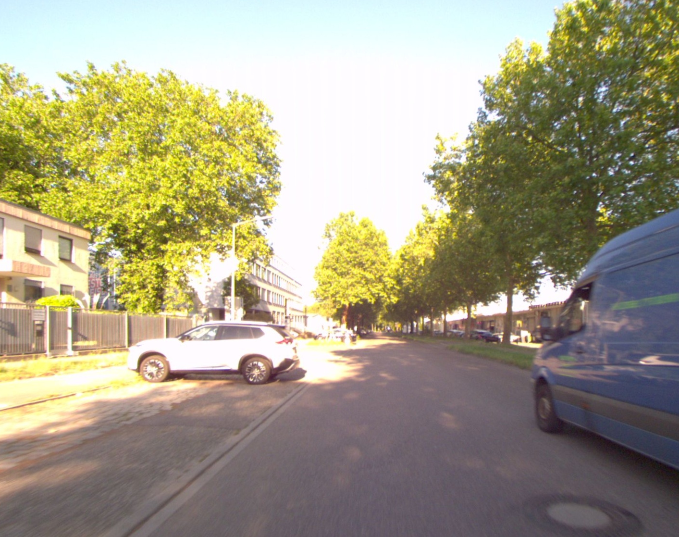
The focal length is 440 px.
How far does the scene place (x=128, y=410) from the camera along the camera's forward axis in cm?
853

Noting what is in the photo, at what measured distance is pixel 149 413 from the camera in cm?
824

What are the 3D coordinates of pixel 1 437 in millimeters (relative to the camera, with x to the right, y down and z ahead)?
(-5008, 2539, 6636)

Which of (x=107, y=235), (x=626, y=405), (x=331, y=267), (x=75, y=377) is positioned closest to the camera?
(x=626, y=405)

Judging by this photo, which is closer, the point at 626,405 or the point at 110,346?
the point at 626,405

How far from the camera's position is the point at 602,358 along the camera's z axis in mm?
4403

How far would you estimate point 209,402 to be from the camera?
9557 millimetres

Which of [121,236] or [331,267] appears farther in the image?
[331,267]

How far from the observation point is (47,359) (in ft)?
57.3

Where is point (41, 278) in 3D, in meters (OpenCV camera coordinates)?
(-13.94, 0.60, 21.95)

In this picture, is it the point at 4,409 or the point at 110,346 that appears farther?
the point at 110,346

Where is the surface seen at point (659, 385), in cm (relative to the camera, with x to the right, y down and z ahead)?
(267, 96, 334)

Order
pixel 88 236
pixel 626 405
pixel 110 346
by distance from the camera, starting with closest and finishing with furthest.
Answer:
1. pixel 626 405
2. pixel 110 346
3. pixel 88 236

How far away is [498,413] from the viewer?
896 cm

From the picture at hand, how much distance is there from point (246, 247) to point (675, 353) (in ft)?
94.3

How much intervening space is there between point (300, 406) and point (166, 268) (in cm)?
2158

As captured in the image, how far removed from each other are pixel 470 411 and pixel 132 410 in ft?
22.8

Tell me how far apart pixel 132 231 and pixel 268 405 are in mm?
28384

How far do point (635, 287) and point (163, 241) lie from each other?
32342 millimetres

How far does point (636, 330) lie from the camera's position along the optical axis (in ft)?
12.2

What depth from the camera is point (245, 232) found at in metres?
35.3

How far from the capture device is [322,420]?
7752 mm

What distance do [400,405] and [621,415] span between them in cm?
669
